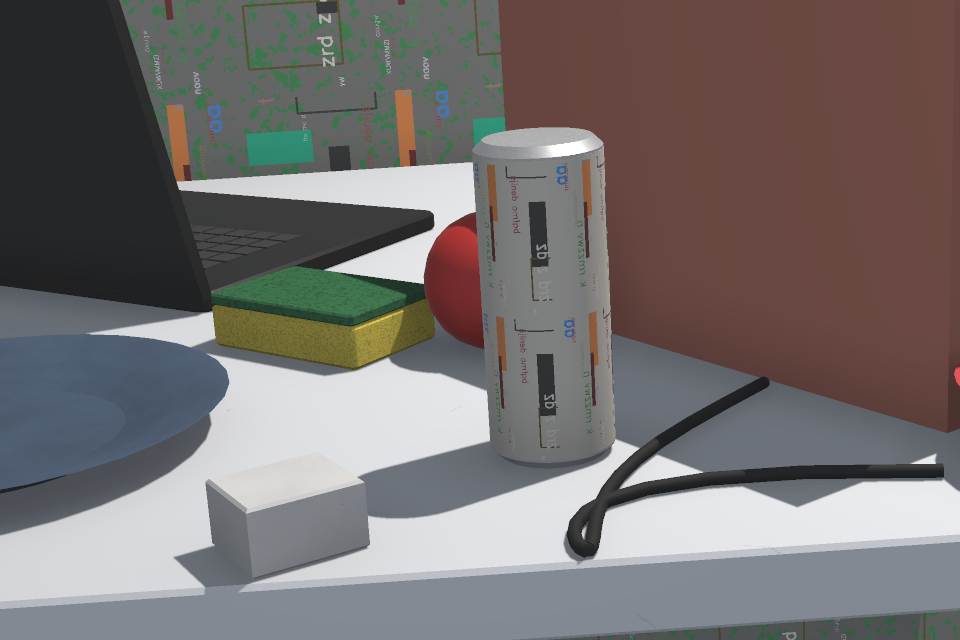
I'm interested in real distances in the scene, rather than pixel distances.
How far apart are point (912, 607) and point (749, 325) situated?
0.679ft

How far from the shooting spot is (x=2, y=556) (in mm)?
619

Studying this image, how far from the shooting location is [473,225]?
32.10 inches

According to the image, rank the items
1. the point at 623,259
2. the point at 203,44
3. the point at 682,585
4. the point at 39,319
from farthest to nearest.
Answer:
the point at 203,44
the point at 39,319
the point at 623,259
the point at 682,585

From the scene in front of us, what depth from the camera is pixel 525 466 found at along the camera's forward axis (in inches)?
26.63

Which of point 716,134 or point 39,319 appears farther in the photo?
point 39,319

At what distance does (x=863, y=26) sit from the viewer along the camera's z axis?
67.6 cm

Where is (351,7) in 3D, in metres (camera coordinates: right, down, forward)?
(-0.104, -0.253, 1.323)

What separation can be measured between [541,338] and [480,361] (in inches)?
6.71

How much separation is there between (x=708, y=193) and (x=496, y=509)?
0.713 feet

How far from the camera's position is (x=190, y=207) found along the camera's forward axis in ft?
3.894

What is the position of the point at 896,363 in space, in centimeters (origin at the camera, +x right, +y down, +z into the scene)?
(17.8, 1.9, 69.9)

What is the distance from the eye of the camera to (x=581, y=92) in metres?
0.834

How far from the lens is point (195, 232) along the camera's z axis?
1101 mm

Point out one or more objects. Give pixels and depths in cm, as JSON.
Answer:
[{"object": "sponge", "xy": [323, 316], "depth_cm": 82.1}]

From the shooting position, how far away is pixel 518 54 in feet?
2.855

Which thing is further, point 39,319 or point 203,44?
point 203,44

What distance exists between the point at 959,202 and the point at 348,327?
0.306 meters
